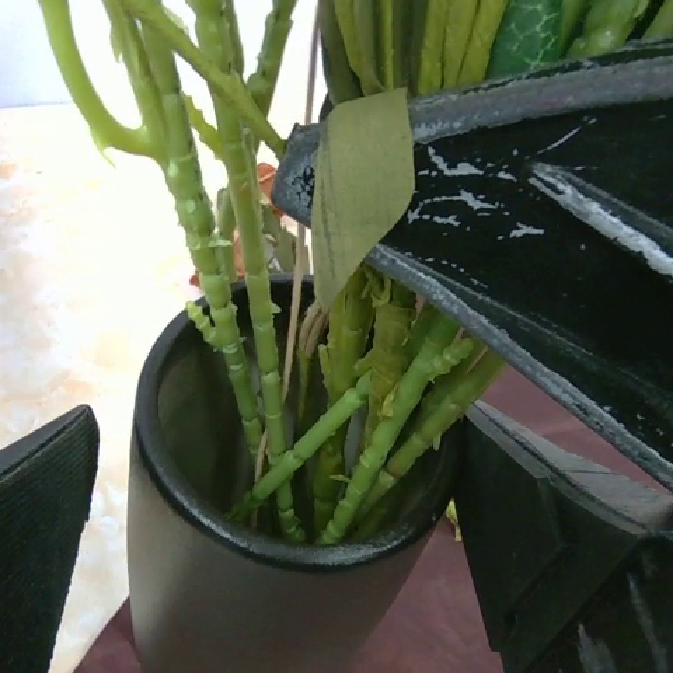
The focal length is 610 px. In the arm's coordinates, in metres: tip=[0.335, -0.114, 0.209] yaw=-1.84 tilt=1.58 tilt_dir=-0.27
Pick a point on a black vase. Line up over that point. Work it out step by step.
Black vase: at (248, 602)
Spot straight below the gripper: (240, 632)
Gap right in the picture ≈ -0.006 m
Gap up in the picture ≈ -0.045 m (measured in the arm's xy plane; from this camera angle, the point appears above the landing spot)
Picture right, in the arm's axes = (cos(yaw), sin(yaw)) = (cos(-1.84), sin(-1.84)) = (-0.266, -0.964)
Picture up, in the arm's axes = (-sin(yaw), cos(yaw)) = (0.964, -0.266)
Move = gap right × picture right + gap up × picture up = -0.006 × (-0.266, -0.964) + (-0.045) × (0.964, -0.266) = (-0.042, 0.018) m
Target = tip + move = (0.335, -0.114) + (-0.042, 0.018) = (0.293, -0.096) m
Distance to move = √((-0.042)² + 0.018²) = 0.046 m
Lined up before moving (within 0.02 m)? 0.046 ≥ 0.02, so no
